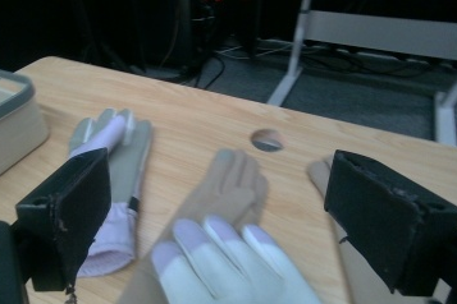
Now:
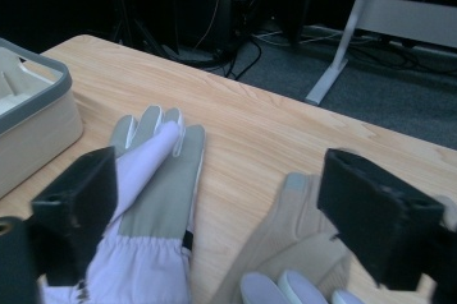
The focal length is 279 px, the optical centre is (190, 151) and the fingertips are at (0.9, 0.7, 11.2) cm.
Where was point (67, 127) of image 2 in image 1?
[33, 129]
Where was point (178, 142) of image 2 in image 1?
[128, 134]
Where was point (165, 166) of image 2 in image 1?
[116, 152]
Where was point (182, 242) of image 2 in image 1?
[128, 204]
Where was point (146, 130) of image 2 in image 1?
[100, 127]
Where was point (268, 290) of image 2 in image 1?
[191, 228]
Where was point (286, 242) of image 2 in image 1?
[211, 198]
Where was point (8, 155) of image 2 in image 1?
out of view
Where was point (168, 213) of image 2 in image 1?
[117, 185]
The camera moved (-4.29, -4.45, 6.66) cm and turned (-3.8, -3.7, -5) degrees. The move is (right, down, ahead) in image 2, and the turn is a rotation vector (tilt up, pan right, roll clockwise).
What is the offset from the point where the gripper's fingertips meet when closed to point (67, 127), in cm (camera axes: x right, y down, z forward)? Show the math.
Match in image 1: (33, 129)
Lens distortion: small
Corrected for the turn = (33, 129) rotated by (3.8, 3.7, 5) degrees = (58, 99)
Disparity in y = 99 - 127 = -28 px
Pixels from centre = 99 - 151 = -52 px
Depth = (focal length · move down - pixels from centre · move ahead) / disparity = (279 · (-4.45) - (-52) · 6.66) / (-28) = (-1241.55 - (-346.32)) / (-28) = -895.23 / (-28) = 32.0 cm
Right of the camera = (x - centre x) · depth / focal length = (67 - 190) · 32.0 / 279 = -14.1 cm
Down from the camera = (y - centre y) · depth / focal length = (127 - 151) · 32.0 / 279 = -2.8 cm
From the fingertips = (right, down, depth) - fingertips = (-14.1, -2.8, 32.0) - (0.9, 0.7, 11.2) = (-15.0, -3.5, 20.8) cm
Is that point where the fingertips would close? no
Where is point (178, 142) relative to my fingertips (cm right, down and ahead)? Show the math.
Match in image 1: (128, 134)
Lens distortion: small
Corrected for the turn = (128, 134) rotated by (3.8, 3.7, 5) degrees = (149, 111)
Disparity in y = 111 - 142 = -31 px
Pixels from centre = 111 - 151 = -40 px
Depth = (focal length · move down - pixels from centre · move ahead) / disparity = (279 · (-4.45) - (-40) · 6.66) / (-31) = (-1241.55 - (-266.4)) / (-31) = -975.15 / (-31) = 31.5 cm
Right of the camera = (x - centre x) · depth / focal length = (178 - 190) · 31.5 / 279 = -1.4 cm
Down from the camera = (y - centre y) · depth / focal length = (142 - 151) · 31.5 / 279 = -1.0 cm
From the fingertips = (right, down, depth) - fingertips = (-1.4, -1.0, 31.5) - (0.9, 0.7, 11.2) = (-2.3, -1.7, 20.3) cm
Is that point where the fingertips would close? no
